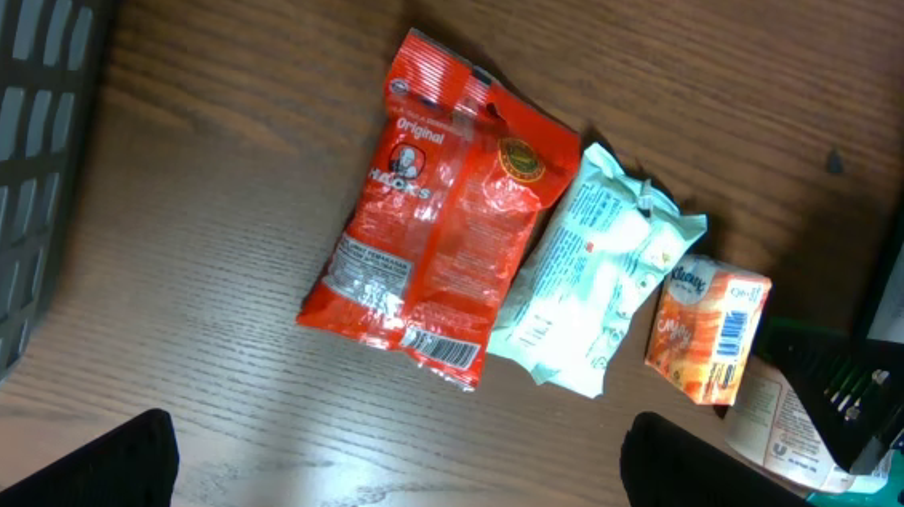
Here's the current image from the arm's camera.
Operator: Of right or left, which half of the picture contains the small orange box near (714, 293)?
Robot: Right
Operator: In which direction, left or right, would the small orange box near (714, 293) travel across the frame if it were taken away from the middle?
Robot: Right
